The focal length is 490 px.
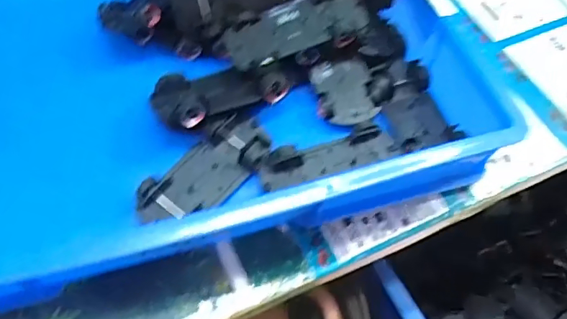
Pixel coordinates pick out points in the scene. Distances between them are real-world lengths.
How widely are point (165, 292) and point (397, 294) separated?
27.3cm

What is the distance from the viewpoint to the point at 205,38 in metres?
0.48

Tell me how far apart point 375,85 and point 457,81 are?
0.246 ft

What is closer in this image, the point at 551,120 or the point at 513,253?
the point at 551,120

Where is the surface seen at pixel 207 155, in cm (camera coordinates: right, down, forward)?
(-6.6, -0.3, 43.0)

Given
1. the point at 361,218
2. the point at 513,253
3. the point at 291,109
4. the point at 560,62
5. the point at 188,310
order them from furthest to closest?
the point at 513,253 → the point at 560,62 → the point at 291,109 → the point at 361,218 → the point at 188,310

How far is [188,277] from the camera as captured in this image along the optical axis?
39.3cm

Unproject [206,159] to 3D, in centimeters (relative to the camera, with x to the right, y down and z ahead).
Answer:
(-6.6, 0.0, 42.7)

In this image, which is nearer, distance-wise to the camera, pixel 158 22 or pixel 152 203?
pixel 152 203

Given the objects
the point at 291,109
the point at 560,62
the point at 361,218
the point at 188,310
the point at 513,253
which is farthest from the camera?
the point at 513,253

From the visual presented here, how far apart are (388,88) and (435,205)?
0.12 m

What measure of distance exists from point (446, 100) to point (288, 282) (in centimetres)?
22.9

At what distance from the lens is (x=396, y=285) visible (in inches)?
21.58

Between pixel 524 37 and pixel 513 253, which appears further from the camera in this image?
pixel 513 253

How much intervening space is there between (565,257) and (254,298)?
46.6 cm

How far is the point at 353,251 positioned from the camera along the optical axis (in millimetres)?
407

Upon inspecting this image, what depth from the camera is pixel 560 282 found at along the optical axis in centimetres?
59.1

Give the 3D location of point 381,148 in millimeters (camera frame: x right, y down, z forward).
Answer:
(89, -10, 445)

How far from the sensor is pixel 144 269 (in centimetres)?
39.3

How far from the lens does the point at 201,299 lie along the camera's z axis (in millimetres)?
377

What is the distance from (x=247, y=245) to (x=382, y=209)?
118 millimetres

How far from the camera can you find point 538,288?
1.953ft

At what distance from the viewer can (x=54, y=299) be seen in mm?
368
